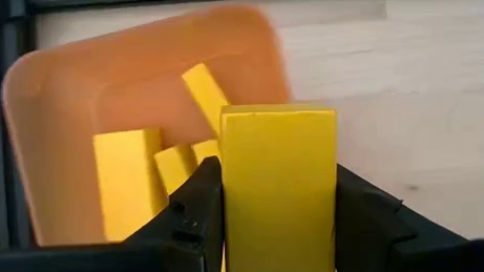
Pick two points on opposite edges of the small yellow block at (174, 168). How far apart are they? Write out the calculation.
Actual size ≈ 1.8 cm
Edge pixels: (159, 174), (194, 162)
Size in pixels = √((194 − 159)² + (174 − 162)²) = 37 px
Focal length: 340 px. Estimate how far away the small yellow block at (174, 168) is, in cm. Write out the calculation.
Depth = focal length × actual size ÷ size in pixels = 340 × 1.8 ÷ 37 = 16.5 cm
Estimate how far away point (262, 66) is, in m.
0.211
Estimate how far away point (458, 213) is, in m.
0.210
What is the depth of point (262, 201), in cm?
8.7
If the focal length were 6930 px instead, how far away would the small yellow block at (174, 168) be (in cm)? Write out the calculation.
Depth = focal length × actual size ÷ size in pixels = 6930 × 1.8 ÷ 37 = 337.1 cm
